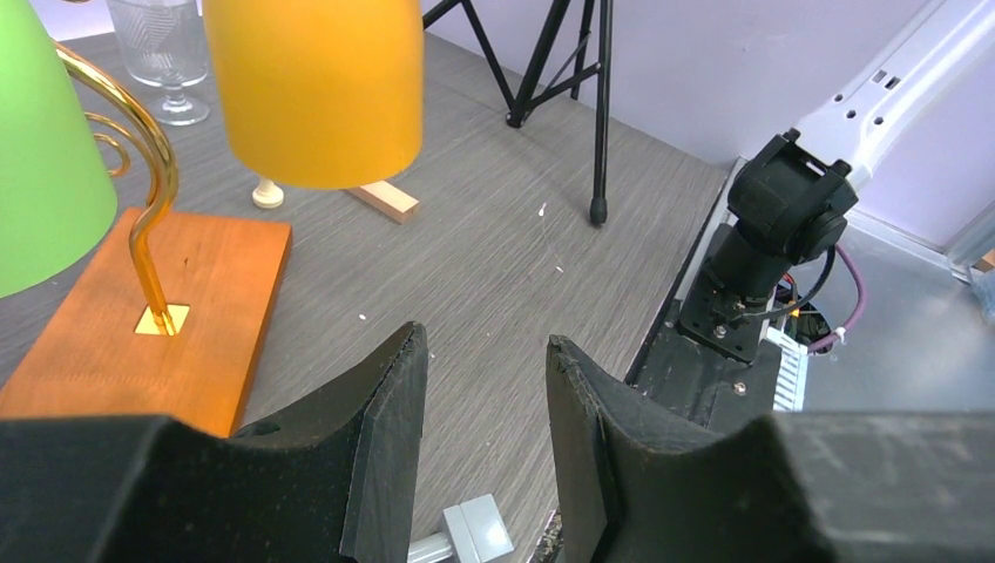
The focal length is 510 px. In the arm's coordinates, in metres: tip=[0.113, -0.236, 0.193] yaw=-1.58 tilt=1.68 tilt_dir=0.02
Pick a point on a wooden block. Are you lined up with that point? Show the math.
Wooden block: pixel (97, 370)
Spot straight below the gripper: (418, 561)
Offset right in the picture ≈ -0.198 m
Offset up in the picture ≈ 0.082 m
Picture right, in the arm's axes = (cos(yaw), sin(yaw)) = (cos(-1.58), sin(-1.58)) = (-0.009, -1.000)
Picture up, in the arm's axes = (-sin(yaw), cos(yaw)) = (1.000, -0.009)
Move = offset right × picture right + offset up × picture up = -0.198 × (-0.009, -1.000) + 0.082 × (1.000, -0.009) = (0.084, 0.197) m
Target = tip + move = (0.113, -0.236) + (0.084, 0.197) = (0.197, -0.039) m
Length of the move = √(0.084² + 0.197²) = 0.214 m
Lined up (within 0.02 m)? 0.214 ≥ 0.02, so no
